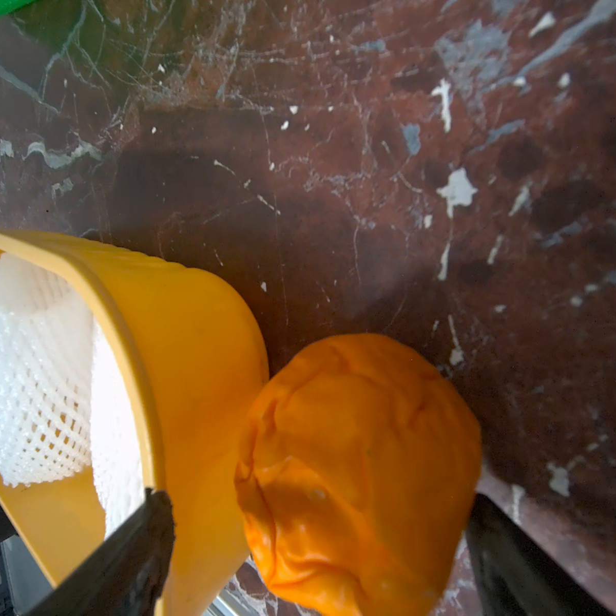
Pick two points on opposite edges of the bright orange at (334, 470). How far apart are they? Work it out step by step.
Actual span ≈ 5.9 cm
Edges: (241, 447), (471, 505)
Span in the image = √((471 - 241)² + (505 - 447)²) = 237 px
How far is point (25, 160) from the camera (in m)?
0.269
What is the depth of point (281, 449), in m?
0.083
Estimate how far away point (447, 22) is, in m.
0.094
